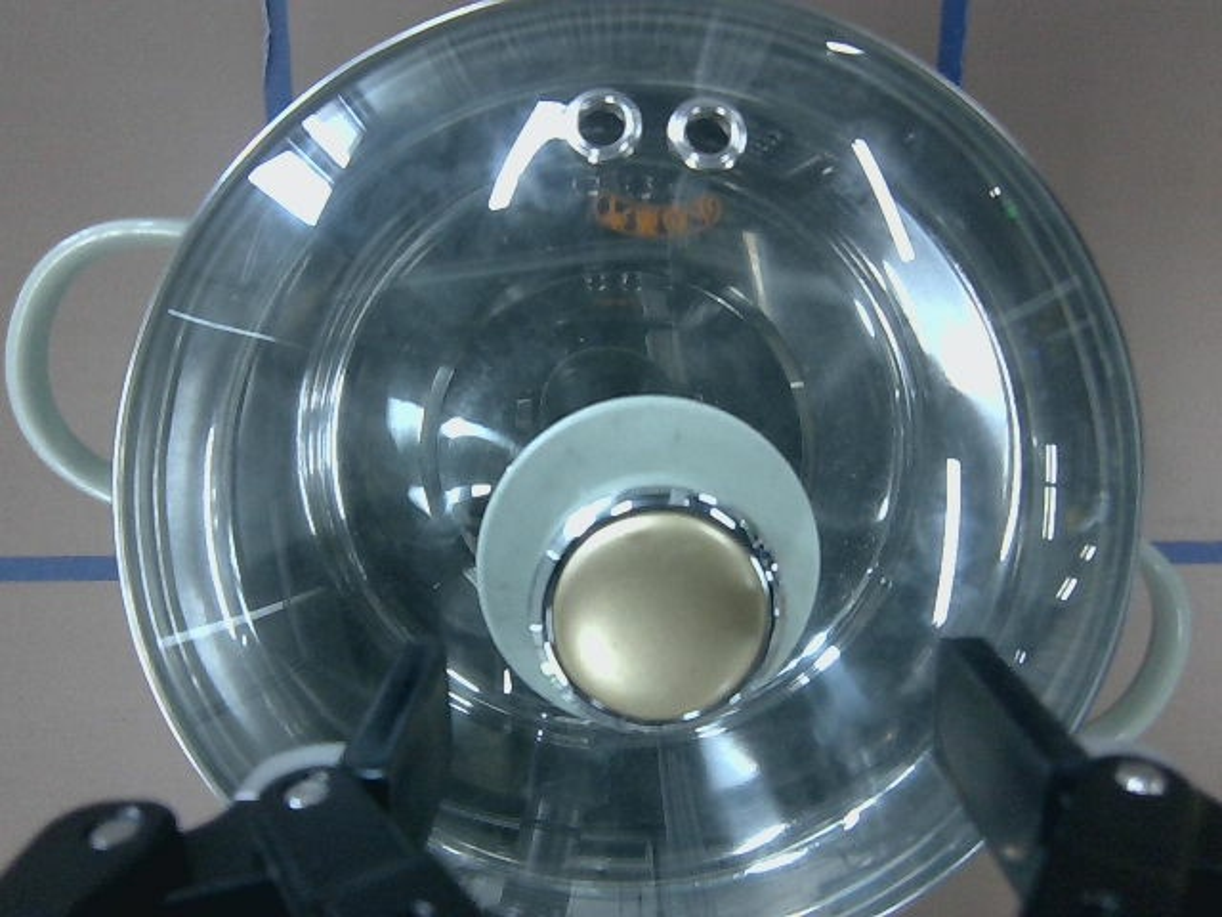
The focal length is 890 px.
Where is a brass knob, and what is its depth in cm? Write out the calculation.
Pixel: (661, 621)
Edge pixels: (550, 643), (767, 588)
Apparent span = sqrt((767 - 550)**2 + (643 - 588)**2) = 224 px
Real span ~ 3.9 cm
Depth = focal length * real span / apparent span = 890 * 3.9 / 224 = 15.5 cm
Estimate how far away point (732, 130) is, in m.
0.202
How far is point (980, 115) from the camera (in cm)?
19.1
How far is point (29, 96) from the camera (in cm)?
31.1
